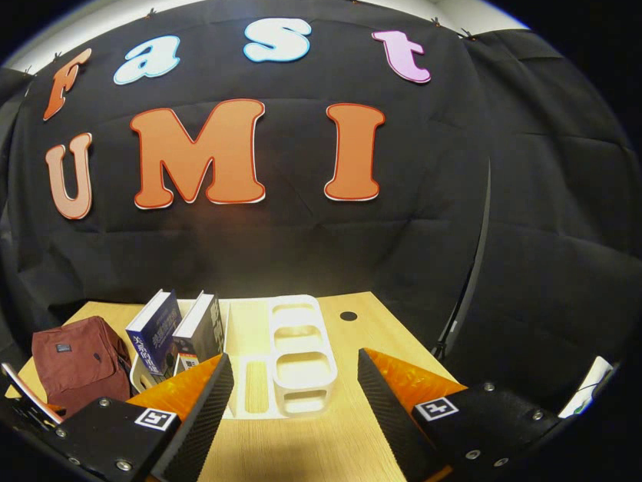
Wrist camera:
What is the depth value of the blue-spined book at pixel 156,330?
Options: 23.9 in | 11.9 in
11.9 in
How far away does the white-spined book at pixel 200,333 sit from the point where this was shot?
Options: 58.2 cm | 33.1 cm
33.1 cm
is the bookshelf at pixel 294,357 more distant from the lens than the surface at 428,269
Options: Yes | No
No
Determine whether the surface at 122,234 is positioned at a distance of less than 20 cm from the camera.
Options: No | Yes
No
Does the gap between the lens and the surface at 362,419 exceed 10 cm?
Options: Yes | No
Yes
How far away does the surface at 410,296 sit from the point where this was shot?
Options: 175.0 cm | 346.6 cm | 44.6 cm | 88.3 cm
88.3 cm
